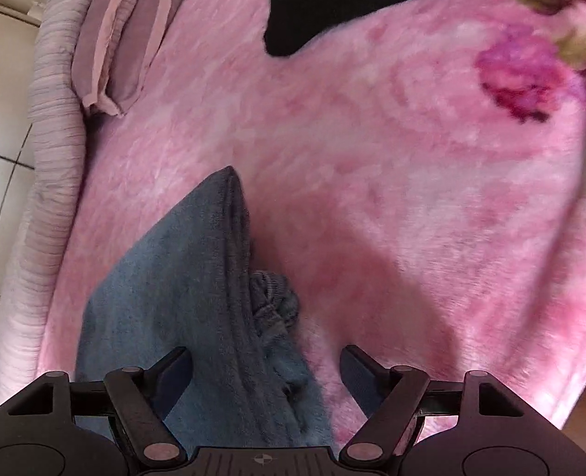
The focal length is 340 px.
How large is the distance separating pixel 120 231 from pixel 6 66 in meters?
1.911

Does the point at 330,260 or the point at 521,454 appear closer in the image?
the point at 521,454

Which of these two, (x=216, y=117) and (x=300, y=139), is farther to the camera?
(x=216, y=117)

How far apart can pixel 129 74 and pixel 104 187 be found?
251 millimetres

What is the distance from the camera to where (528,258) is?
12.1 cm

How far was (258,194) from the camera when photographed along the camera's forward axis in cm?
25.5

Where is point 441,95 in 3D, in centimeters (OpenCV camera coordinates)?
(8.3, -8.0, 16.8)

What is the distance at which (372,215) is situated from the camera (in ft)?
0.589

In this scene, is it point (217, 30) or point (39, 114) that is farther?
point (39, 114)

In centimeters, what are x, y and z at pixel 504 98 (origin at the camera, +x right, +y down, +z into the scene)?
(10.8, -7.3, 14.2)

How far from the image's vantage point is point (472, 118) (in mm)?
153

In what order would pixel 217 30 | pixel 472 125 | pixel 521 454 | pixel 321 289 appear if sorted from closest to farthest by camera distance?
pixel 521 454 → pixel 472 125 → pixel 321 289 → pixel 217 30

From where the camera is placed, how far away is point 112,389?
0.243 feet

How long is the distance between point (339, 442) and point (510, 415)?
0.336ft

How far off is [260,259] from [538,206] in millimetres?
171

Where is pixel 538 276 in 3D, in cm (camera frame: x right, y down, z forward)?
(10.3, 1.3, 11.7)

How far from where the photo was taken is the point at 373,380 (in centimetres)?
9.8

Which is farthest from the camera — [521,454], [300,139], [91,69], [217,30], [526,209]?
[91,69]

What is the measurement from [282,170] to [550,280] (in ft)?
0.604

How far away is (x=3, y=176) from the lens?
1.469 meters

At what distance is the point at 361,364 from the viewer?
0.358ft

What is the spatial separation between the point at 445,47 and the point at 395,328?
0.163 metres

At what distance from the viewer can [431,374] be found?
133mm
